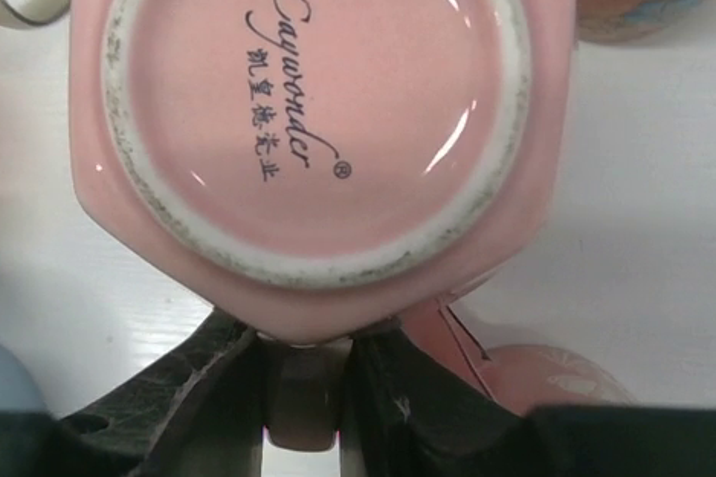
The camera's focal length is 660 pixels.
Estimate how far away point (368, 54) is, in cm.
6.9
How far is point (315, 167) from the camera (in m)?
0.070
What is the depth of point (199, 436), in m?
0.072
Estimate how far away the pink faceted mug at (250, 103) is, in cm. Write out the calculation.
True span ≈ 5.5 cm
Endpoints: (70, 103), (565, 103)
Span in pixels = 565 - 70 = 495 px
Distance = focal length * true span / span in pixels = 660 * 5.5 / 495 = 7.3 cm
